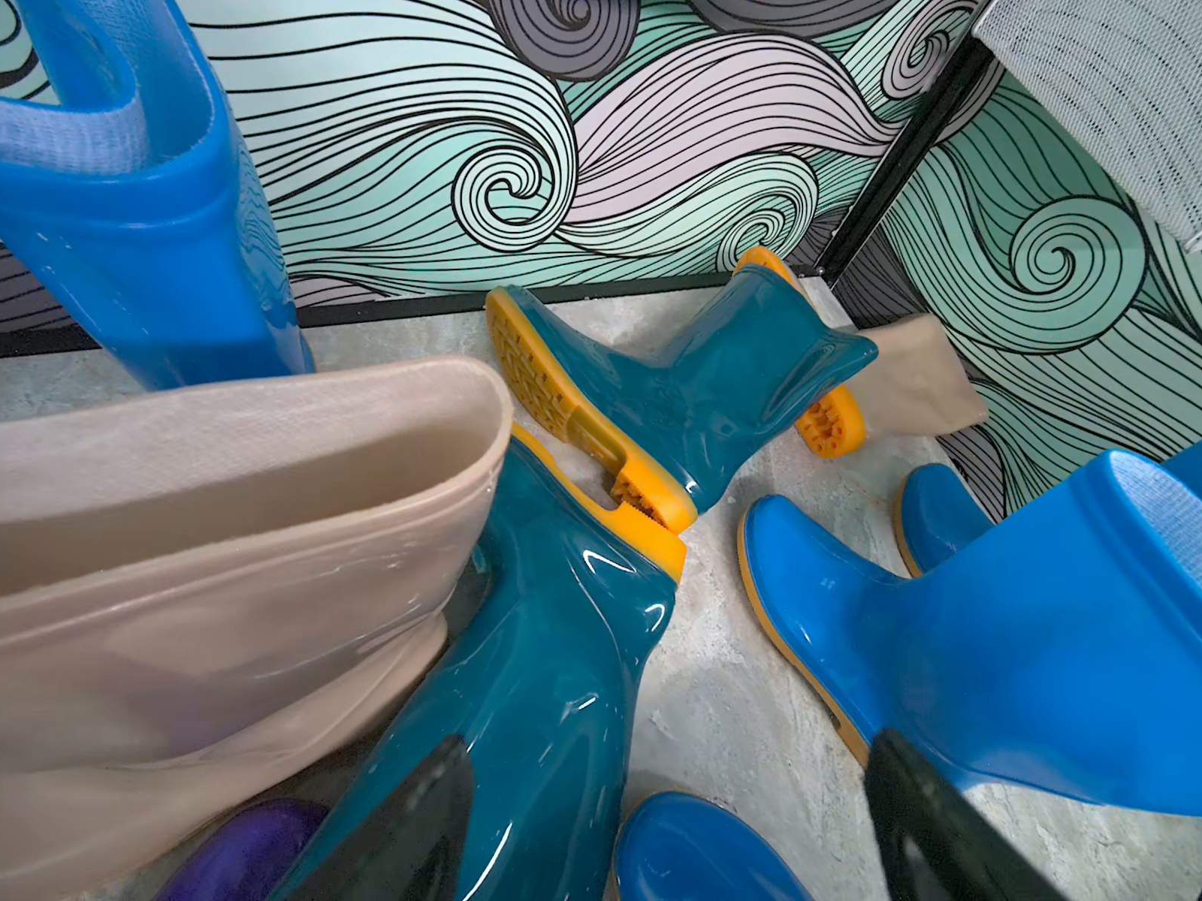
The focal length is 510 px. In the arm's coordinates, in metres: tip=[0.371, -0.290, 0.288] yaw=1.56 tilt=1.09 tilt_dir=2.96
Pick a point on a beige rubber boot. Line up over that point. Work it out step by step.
Beige rubber boot: at (202, 649)
Where the gripper would land: (543, 800)
Error right in the image ≈ -0.106 m
Error up in the image ≈ 0.023 m
Image right, in the arm's axes = (cos(yaw), sin(yaw)) = (cos(1.56), sin(1.56)) = (0.011, 1.000)
Image up, in the arm's axes = (-sin(yaw), cos(yaw)) = (-1.000, 0.011)
Move = error right × image right + error up × image up = -0.106 × (0.011, 1.000) + 0.023 × (-1.000, 0.011) = (-0.024, -0.106) m
Target = tip + move = (0.371, -0.290) + (-0.024, -0.106) = (0.347, -0.396) m
Length of the move = √((-0.024)² + (-0.106)²) = 0.109 m
Lined up before the move (within 0.02 m)? 0.109 ≥ 0.02, so no
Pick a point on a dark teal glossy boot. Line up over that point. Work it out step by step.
Dark teal glossy boot: at (533, 683)
Where the gripper would land: (543, 800)
Error right in the image ≈ -0.015 m
Error up in the image ≈ 0.051 m
Image right, in the arm's axes = (cos(yaw), sin(yaw)) = (cos(1.56), sin(1.56)) = (0.011, 1.000)
Image up, in the arm's axes = (-sin(yaw), cos(yaw)) = (-1.000, 0.011)
Move = error right × image right + error up × image up = -0.015 × (0.011, 1.000) + 0.051 × (-1.000, 0.011) = (-0.051, -0.014) m
Target = tip + move = (0.371, -0.290) + (-0.051, -0.014) = (0.320, -0.304) m
Length of the move = √((-0.051)² + (-0.014)²) = 0.053 m
Lined up before the move (within 0.02 m)? 0.053 ≥ 0.02, so no
